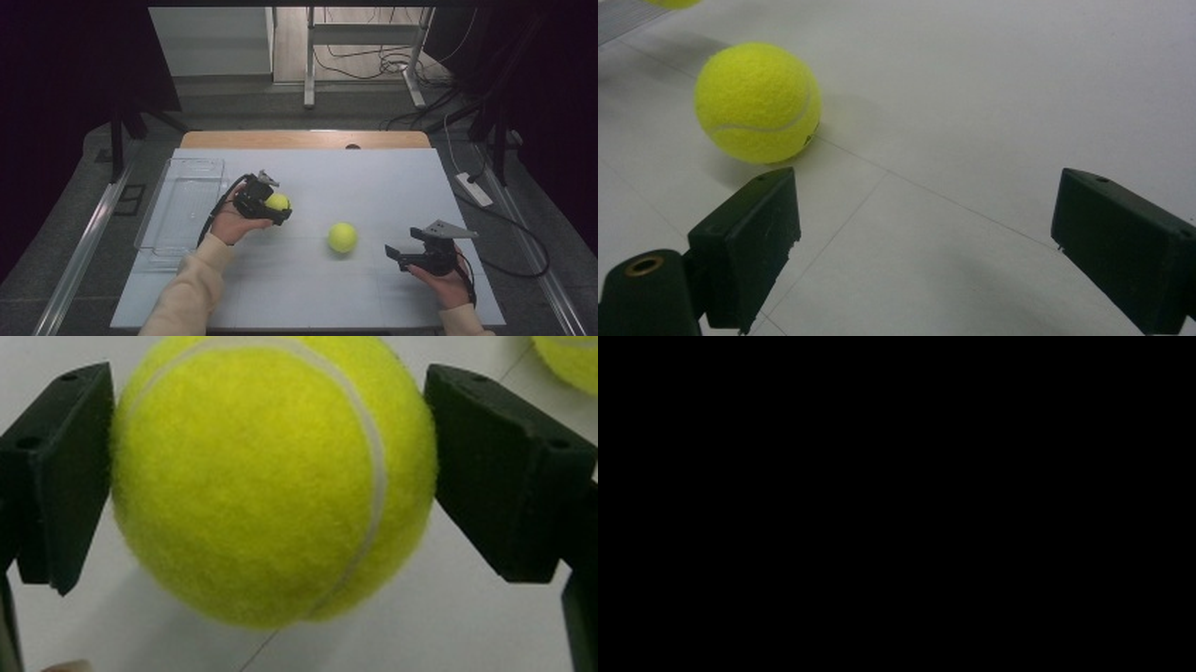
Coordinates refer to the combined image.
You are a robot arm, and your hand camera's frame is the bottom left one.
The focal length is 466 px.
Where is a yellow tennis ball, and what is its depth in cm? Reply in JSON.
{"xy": [271, 463], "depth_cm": 8.0}
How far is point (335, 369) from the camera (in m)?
0.085
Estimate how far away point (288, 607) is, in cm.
8.8
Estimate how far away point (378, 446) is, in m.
0.084
